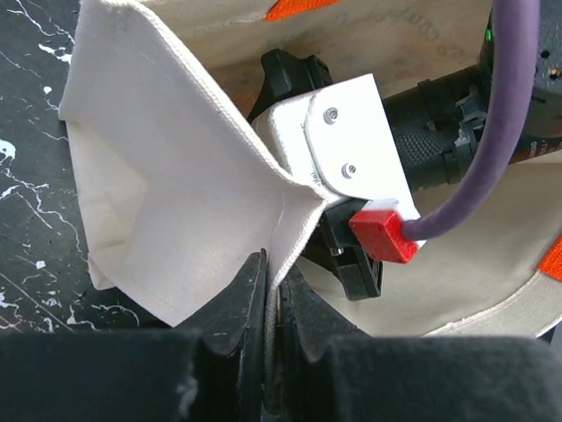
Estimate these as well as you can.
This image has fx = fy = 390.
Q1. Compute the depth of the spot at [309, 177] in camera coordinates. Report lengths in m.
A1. 0.135 meters

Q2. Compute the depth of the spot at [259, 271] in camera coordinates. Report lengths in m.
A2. 0.122 meters

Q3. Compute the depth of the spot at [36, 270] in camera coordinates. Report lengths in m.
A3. 0.292 meters

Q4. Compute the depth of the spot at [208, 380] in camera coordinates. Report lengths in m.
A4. 0.043 meters

